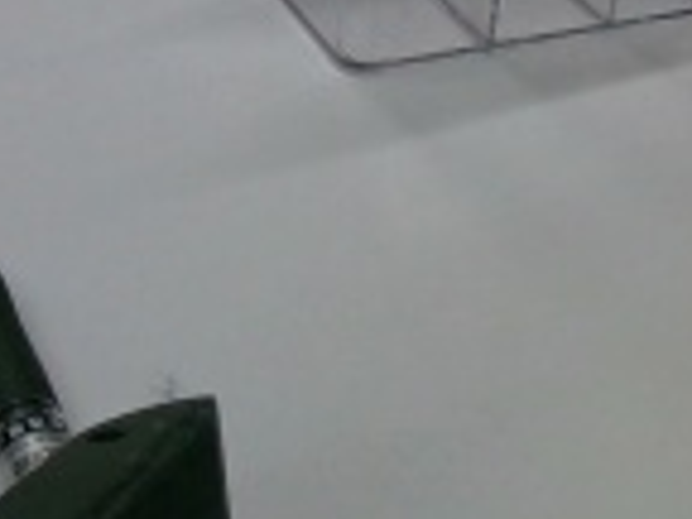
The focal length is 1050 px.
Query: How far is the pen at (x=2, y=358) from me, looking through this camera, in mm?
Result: Around 196 millimetres.
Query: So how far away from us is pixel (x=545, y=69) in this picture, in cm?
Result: 29.5 centimetres, roughly.
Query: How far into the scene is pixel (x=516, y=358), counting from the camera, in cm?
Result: It's about 20.9 centimetres away.
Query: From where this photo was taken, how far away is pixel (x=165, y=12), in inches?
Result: I'd say 12.0 inches.
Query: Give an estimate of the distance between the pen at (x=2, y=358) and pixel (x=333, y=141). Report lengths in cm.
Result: It comes to 9.9 centimetres.
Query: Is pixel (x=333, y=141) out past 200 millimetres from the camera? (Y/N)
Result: Y
